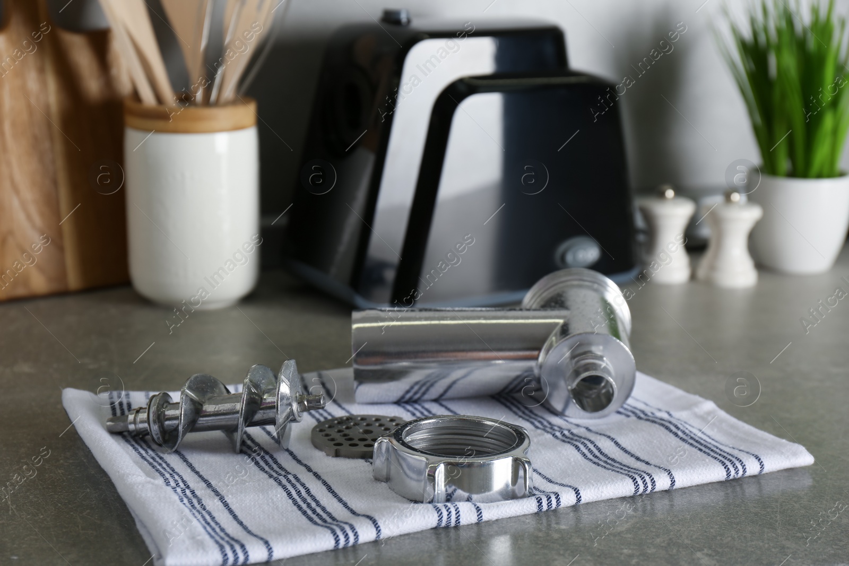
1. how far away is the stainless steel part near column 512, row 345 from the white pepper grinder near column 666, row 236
38.7 centimeters
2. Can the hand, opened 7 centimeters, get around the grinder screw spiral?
yes
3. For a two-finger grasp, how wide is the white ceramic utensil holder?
9.4 centimeters
